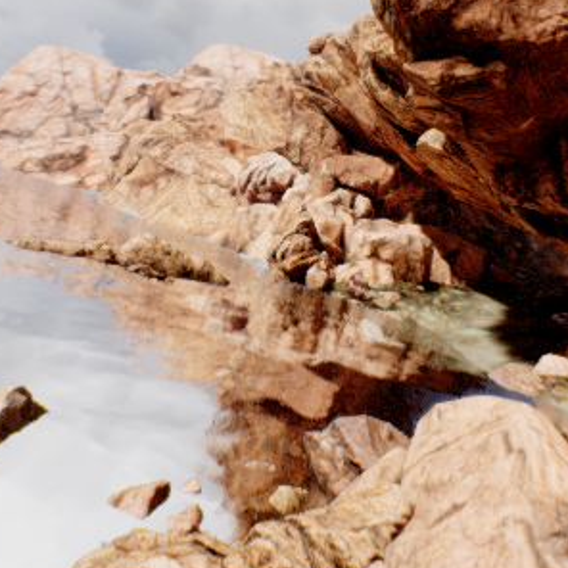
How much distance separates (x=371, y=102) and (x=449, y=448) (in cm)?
6336

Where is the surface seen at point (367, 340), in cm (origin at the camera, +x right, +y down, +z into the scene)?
(591, 359, 4534)

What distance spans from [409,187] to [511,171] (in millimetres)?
33484

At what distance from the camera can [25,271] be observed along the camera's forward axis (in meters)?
35.9

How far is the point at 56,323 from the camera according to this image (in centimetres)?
2831

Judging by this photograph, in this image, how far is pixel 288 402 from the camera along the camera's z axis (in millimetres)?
27250

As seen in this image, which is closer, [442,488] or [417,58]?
[442,488]

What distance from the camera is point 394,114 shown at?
63.4 metres

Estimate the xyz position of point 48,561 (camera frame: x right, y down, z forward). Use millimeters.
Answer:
(-4668, 5290, 13511)

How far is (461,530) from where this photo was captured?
29.1 feet

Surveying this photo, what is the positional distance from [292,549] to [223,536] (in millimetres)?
6621

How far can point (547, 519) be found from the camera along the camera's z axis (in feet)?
27.7

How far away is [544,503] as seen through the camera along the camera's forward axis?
28.4ft

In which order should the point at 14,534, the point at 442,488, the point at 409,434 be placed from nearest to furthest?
the point at 442,488 → the point at 14,534 → the point at 409,434

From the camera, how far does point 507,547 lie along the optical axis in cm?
831

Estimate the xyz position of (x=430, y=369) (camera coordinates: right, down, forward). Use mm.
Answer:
(9547, 5129, 42055)

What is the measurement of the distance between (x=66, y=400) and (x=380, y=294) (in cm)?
4685

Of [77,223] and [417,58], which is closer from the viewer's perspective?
[417,58]

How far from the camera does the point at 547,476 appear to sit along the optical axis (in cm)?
900

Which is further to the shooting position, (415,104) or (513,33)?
(415,104)

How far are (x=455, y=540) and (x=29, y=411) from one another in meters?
13.8

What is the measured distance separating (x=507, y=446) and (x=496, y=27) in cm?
3176

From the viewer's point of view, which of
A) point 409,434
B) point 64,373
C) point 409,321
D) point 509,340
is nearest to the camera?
point 64,373
